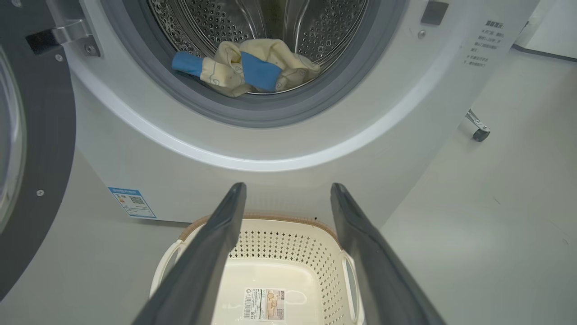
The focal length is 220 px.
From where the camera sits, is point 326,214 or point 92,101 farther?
point 326,214

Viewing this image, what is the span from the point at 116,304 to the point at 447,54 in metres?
0.659

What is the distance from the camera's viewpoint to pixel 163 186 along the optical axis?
16.02 inches

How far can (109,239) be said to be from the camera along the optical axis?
47.9 centimetres

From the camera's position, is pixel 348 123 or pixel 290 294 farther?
pixel 290 294

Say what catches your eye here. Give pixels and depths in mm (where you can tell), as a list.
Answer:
- perforated steel drum [324,27]
- grey rubber gasket [252,114]: 322 mm

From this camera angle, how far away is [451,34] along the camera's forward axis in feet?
0.763

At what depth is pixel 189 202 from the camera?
1.448 ft

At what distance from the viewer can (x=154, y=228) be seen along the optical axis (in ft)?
1.673

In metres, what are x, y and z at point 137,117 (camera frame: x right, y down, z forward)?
(-0.219, -0.058, 0.318)

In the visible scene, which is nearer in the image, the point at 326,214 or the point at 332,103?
the point at 332,103

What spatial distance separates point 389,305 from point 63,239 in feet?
2.229

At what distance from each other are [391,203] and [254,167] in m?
0.272

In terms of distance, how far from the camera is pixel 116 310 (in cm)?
39.4

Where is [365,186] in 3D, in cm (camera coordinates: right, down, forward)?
(13.8, 5.3, 39.4)

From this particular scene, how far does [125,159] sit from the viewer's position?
360 millimetres

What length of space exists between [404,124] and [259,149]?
0.216 meters

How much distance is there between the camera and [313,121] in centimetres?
32.6
